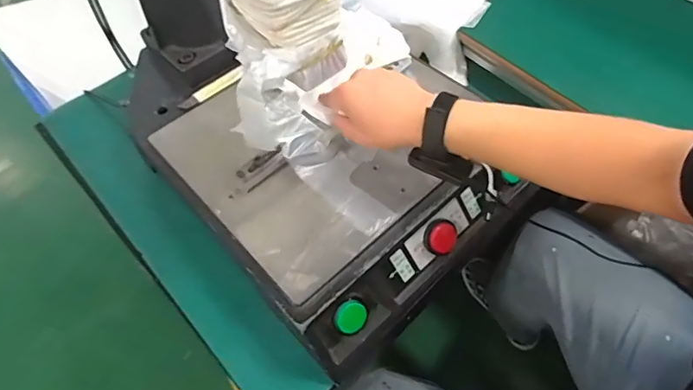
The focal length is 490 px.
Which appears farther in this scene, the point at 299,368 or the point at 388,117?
the point at 299,368

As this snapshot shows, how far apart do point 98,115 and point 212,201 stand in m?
0.404

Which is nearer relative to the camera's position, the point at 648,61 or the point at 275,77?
the point at 275,77

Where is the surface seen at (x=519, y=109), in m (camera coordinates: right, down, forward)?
(0.178, -0.088, 0.481)

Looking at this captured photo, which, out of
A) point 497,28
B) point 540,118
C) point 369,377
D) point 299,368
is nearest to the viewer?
point 540,118

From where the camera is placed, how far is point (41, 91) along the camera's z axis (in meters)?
1.125

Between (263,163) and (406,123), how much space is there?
0.204m

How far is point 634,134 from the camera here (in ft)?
1.397

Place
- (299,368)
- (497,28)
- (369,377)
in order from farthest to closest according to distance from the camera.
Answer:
(497,28) > (369,377) > (299,368)

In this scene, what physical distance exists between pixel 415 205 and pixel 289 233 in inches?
5.79

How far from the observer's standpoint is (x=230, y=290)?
650 mm

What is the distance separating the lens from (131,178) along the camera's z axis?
777mm

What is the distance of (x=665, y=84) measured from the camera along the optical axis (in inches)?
26.08

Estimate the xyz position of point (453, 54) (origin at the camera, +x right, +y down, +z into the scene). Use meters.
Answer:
(0.173, -0.226, 0.766)

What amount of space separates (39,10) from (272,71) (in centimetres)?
90.5

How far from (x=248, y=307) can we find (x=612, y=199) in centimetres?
44.2

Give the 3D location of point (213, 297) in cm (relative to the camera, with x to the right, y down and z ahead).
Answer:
(-15.9, 12.5, 64.2)

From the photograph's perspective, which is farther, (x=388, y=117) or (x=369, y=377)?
(x=369, y=377)

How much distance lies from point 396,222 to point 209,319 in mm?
254

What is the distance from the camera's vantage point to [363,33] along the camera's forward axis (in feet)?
2.262

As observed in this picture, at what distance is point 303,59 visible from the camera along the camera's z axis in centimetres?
50.5

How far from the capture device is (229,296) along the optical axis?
646 mm

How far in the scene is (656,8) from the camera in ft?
2.256
